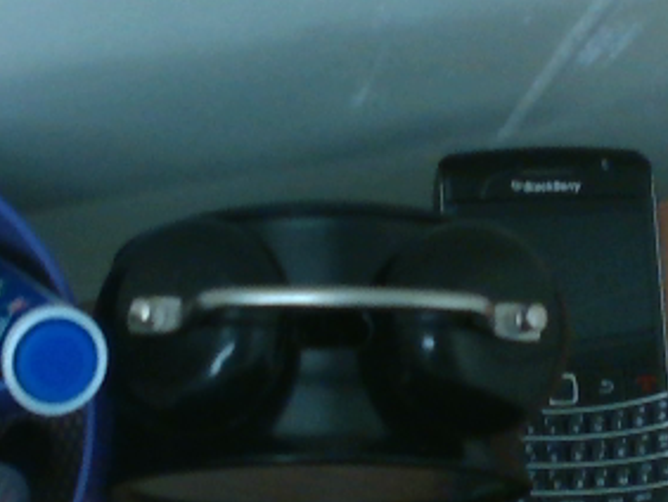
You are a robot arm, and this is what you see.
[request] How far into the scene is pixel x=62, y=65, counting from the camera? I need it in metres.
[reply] 0.293 m
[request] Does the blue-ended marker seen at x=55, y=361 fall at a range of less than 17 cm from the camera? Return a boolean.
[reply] false
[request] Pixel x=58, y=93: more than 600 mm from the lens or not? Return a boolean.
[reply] false
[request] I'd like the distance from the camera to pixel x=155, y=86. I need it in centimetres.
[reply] 31.8 cm
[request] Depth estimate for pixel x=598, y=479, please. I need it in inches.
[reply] 14.5 in
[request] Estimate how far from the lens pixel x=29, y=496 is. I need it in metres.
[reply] 0.323 m
